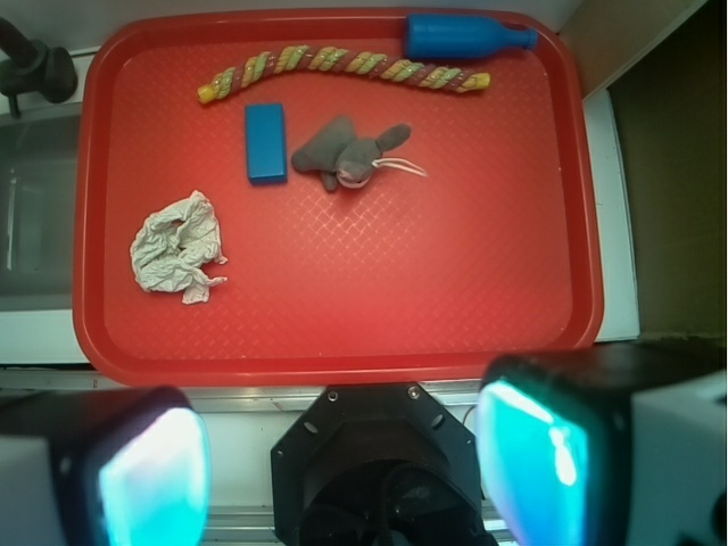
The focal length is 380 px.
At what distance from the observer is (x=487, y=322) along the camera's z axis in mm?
301

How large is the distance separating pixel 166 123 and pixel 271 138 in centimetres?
9.5

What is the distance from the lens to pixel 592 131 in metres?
0.32

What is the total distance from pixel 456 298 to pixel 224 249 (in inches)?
7.51

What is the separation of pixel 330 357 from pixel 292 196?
0.439ft

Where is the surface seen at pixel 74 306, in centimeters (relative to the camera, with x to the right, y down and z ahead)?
(-21.3, 2.2, 28.3)

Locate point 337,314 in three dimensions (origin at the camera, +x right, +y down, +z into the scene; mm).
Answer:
(-7, 29, 298)

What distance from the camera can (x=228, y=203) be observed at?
0.30m

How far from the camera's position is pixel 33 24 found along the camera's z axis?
285 mm

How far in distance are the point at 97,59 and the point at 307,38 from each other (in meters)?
0.18

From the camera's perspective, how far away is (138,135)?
31.1 centimetres

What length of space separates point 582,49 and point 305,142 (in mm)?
252

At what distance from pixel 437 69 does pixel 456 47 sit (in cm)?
2.3

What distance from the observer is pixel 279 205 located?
30.6 cm

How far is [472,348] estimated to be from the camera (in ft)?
0.98

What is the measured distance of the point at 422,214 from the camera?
0.31 metres

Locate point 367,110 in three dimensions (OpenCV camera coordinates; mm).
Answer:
(19, -142, 314)

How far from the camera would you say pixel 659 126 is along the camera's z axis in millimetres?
274
